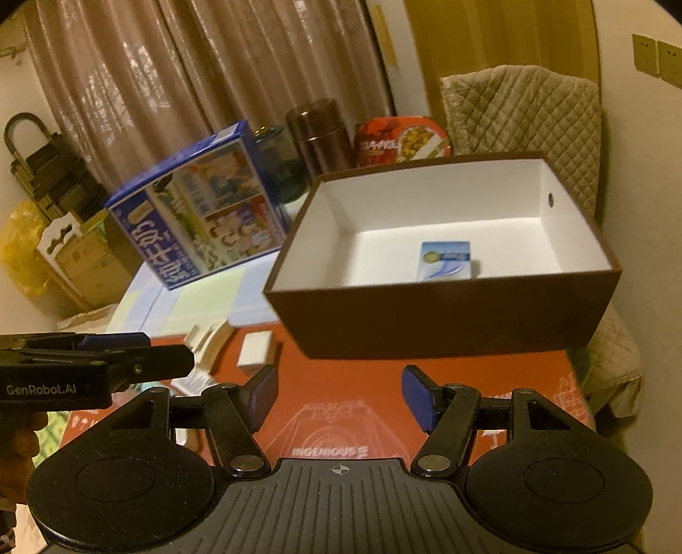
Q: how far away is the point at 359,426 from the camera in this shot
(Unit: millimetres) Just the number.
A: 307
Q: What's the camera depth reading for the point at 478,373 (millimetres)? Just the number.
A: 306
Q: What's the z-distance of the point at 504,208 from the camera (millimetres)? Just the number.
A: 435
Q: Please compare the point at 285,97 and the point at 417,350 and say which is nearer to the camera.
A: point at 417,350
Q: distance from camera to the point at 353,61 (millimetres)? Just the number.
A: 1196
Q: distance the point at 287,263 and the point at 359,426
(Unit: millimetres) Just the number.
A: 193
